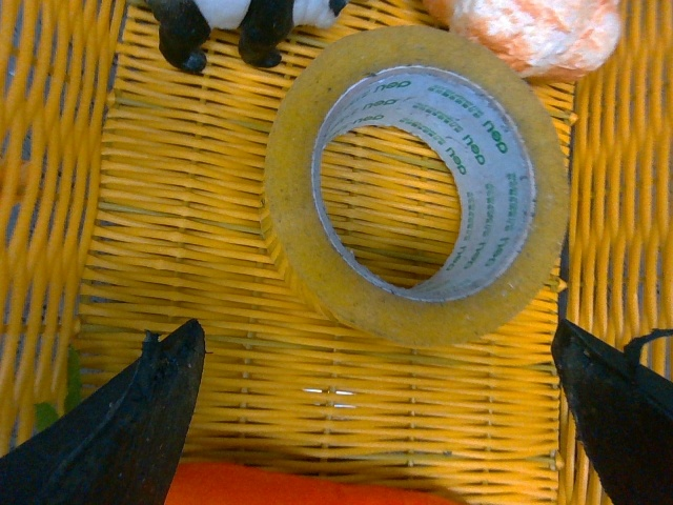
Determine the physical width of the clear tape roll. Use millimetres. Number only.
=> 108
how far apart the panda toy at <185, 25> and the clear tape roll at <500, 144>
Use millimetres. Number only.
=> 124
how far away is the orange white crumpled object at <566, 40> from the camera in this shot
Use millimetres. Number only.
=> 166
